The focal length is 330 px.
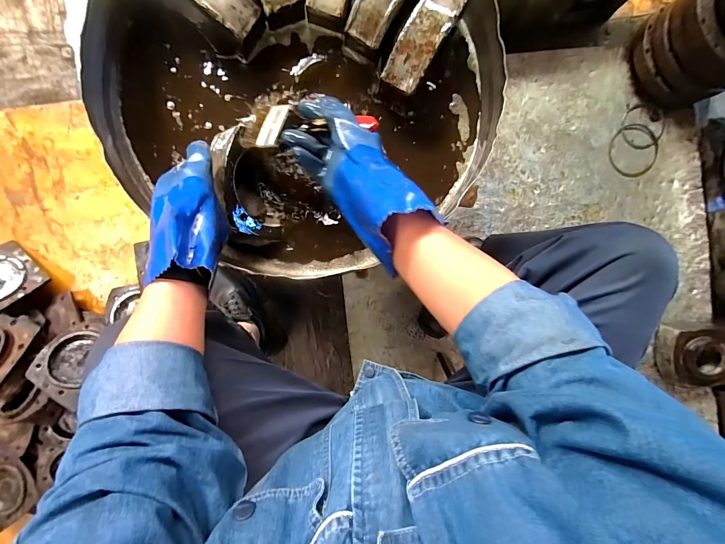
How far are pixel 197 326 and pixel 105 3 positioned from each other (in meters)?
0.474

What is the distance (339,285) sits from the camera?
858mm

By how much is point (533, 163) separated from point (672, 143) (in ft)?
1.287

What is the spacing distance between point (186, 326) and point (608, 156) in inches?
43.77

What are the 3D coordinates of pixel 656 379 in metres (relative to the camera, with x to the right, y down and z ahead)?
(0.810, 0.297, 0.915)

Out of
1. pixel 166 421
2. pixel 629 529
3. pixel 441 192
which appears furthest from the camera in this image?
pixel 441 192

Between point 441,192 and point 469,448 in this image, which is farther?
point 441,192

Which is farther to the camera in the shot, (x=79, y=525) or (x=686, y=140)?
(x=686, y=140)

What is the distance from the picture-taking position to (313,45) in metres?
0.540

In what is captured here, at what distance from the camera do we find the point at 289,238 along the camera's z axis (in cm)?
54.9

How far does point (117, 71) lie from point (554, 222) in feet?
3.297

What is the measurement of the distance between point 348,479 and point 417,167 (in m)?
0.472

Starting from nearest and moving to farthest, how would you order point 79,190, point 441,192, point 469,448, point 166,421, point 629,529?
point 629,529, point 469,448, point 166,421, point 441,192, point 79,190

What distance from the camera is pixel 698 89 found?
0.861 m

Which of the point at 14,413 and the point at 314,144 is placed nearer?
the point at 314,144

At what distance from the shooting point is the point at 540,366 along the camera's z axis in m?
0.257

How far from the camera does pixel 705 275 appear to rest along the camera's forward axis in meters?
0.900

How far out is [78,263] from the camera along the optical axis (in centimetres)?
87.8

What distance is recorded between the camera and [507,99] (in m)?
0.899

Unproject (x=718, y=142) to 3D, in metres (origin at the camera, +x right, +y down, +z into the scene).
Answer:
(1.009, -0.368, 0.941)

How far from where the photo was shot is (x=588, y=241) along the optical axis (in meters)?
0.432

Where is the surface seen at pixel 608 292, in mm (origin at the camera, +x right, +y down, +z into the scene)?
(299, 25, 404)

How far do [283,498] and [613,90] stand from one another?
119.6 cm
